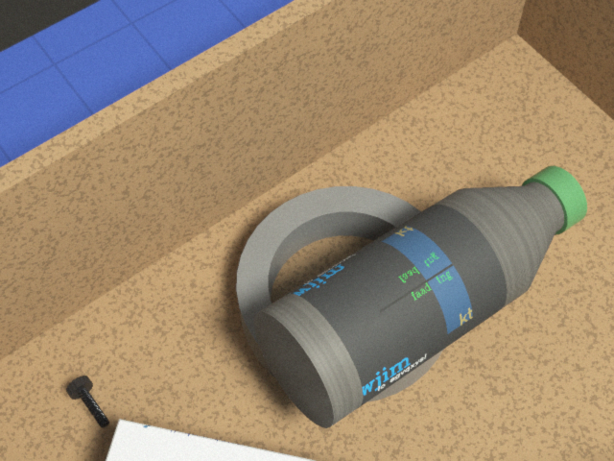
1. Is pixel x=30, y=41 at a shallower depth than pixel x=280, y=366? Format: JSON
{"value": false}
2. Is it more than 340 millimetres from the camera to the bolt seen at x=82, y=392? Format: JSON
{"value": true}
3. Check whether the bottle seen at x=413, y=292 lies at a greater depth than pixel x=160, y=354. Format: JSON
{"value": false}
